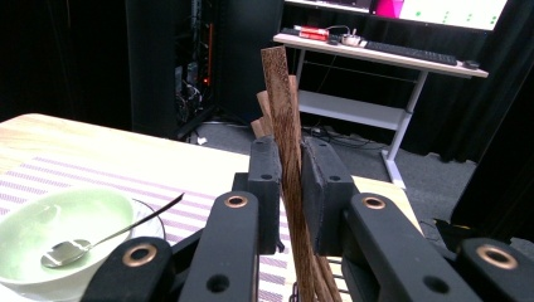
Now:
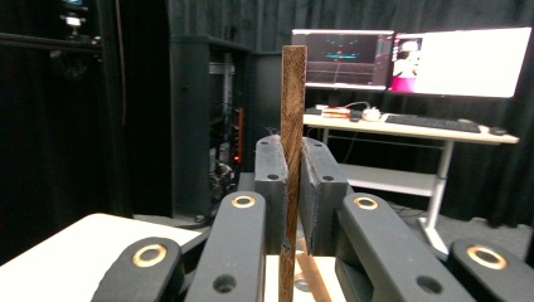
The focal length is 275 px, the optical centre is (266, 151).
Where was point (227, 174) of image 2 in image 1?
[195, 97]
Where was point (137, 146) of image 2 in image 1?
[90, 55]
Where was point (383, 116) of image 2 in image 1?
[363, 41]
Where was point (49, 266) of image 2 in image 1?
out of view
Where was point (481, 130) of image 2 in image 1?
[457, 62]
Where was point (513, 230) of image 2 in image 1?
[460, 165]
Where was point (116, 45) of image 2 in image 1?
out of view
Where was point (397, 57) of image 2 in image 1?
out of view
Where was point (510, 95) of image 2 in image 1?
[491, 28]
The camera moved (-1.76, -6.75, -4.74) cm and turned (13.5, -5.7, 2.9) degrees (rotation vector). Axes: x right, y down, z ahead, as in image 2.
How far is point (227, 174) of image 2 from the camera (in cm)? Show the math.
In image 1: (195, 97)
Lens distortion: small
Without the rotation = (195, 97) rotated by (-13.5, 5.7, -2.9) degrees = (224, 166)
Disparity in y = 166 − 174 = -8 px, too small to triangulate
Estimated depth ≈ 196.1 cm
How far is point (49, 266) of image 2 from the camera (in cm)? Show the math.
In image 1: out of view, so can't triangulate
Estimated depth ≈ 50.6 cm
